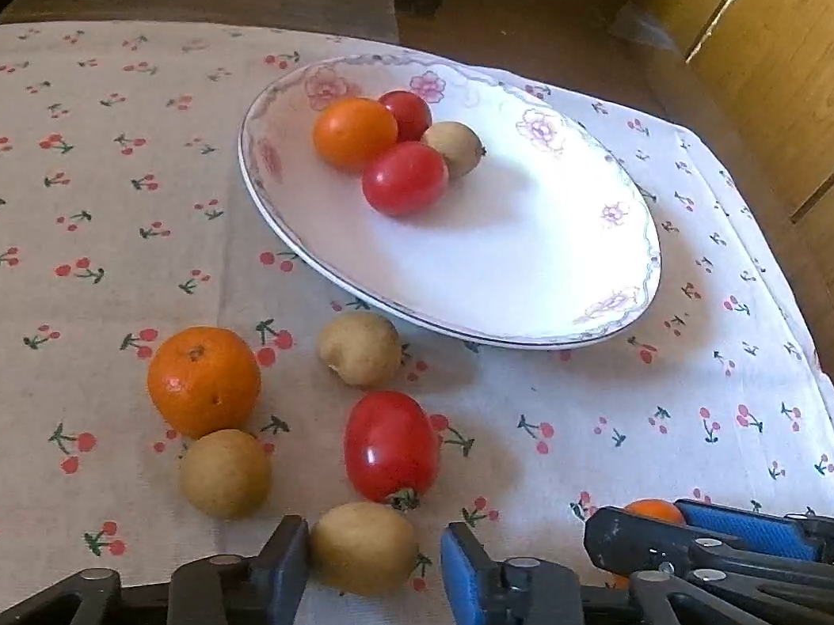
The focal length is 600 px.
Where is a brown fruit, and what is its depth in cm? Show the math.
Location: (365, 547)
Edges: (361, 502), (368, 596)
Apparent size = √((368 − 361)² + (596 − 502)²) = 94 px
True size ≈ 2.5 cm
Depth = focal length × true size / apparent size = 600 × 2.5 / 94 = 16.0 cm
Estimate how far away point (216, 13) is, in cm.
31.2
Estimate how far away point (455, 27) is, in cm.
88.1
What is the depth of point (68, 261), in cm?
20.0
